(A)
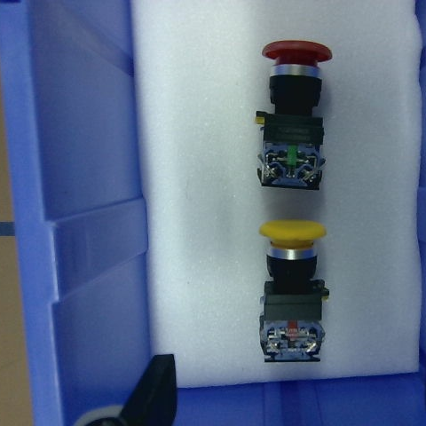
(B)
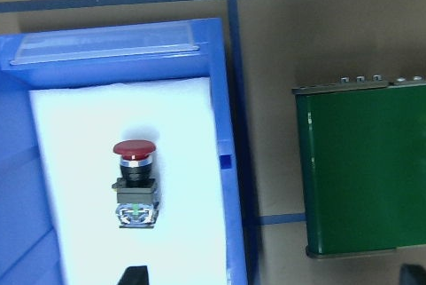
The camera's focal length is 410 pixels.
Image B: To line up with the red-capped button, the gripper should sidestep left.
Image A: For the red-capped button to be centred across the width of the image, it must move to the left.
